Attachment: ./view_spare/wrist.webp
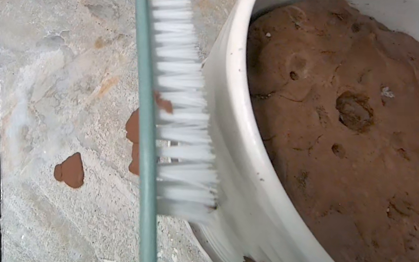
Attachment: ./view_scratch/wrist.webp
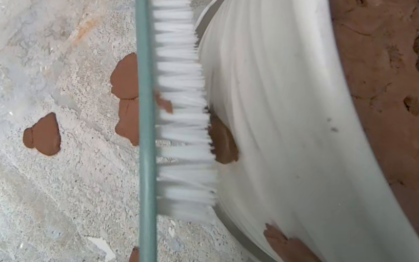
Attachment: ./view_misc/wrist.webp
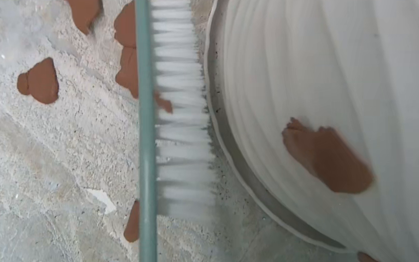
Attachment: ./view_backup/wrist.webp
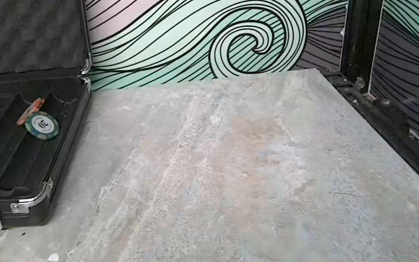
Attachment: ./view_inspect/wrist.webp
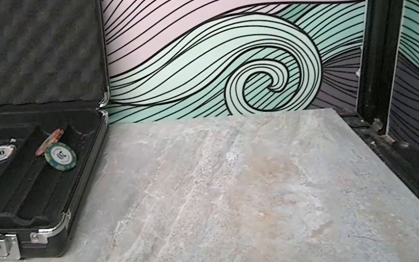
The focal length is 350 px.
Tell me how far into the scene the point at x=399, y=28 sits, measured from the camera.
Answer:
Roughly 46.1 centimeters
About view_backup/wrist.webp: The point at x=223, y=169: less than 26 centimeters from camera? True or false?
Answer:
False
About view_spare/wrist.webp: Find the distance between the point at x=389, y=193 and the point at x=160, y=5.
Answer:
Roughly 14.1 centimeters
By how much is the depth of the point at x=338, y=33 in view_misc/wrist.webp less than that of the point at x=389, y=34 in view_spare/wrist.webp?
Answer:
11.6 centimeters
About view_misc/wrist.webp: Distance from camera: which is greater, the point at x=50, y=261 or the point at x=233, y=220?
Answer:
The point at x=233, y=220
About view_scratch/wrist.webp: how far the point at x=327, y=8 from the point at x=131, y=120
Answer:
Roughly 17.9 centimeters
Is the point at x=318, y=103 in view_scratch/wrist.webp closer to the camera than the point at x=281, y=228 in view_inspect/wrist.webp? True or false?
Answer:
True
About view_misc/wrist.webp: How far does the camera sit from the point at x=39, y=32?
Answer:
Roughly 19.0 centimeters
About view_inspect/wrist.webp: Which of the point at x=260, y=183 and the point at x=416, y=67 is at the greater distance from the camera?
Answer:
The point at x=416, y=67
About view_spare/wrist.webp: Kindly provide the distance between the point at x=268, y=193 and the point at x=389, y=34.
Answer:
Roughly 13.9 centimeters
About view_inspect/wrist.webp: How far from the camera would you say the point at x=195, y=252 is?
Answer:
Roughly 29.5 centimeters
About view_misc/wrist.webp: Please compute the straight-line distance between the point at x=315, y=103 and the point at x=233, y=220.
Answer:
Roughly 15.8 centimeters
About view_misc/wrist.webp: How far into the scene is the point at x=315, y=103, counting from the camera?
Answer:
Roughly 11.7 centimeters
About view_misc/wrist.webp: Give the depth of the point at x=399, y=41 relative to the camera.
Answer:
Roughly 8.5 centimeters
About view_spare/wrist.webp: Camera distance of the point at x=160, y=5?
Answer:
Roughly 11.0 centimeters
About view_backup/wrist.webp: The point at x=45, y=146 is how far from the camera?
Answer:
Roughly 31.6 centimeters
